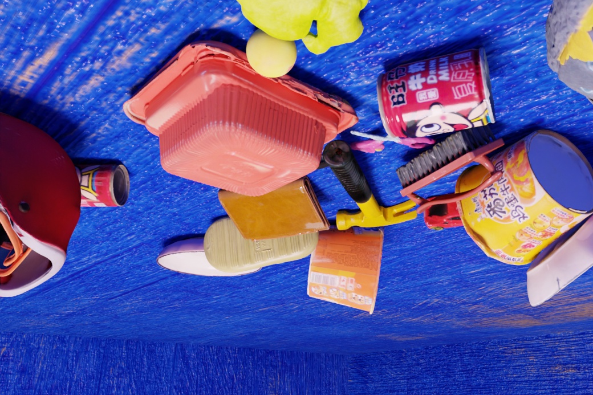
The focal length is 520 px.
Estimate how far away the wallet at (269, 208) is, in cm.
74.4
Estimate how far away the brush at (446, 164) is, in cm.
60.3
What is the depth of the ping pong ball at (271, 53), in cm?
42.0
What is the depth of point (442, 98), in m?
0.429
